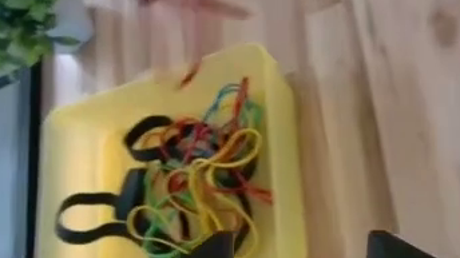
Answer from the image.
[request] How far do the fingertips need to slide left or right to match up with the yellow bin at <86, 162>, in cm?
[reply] 21.2 cm to the left
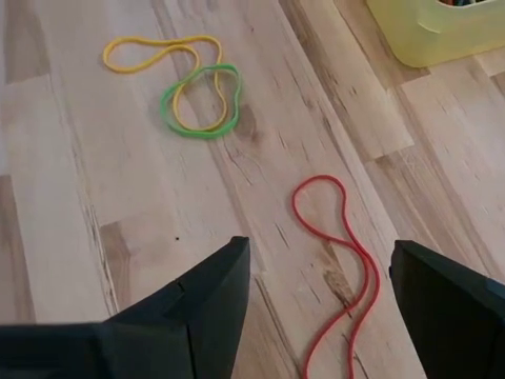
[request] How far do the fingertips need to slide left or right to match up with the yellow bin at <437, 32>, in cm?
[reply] 8.4 cm to the right
